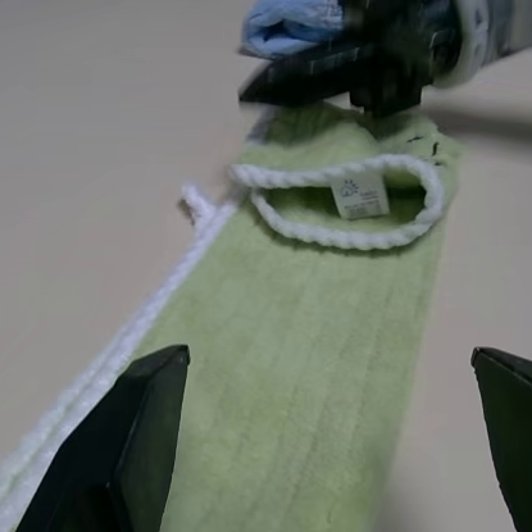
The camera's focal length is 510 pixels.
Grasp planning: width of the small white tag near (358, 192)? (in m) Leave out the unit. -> 0.026
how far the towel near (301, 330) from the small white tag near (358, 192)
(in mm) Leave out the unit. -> 85
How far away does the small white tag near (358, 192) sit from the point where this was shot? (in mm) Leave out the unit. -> 267
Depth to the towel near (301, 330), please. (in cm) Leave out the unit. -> 23.4
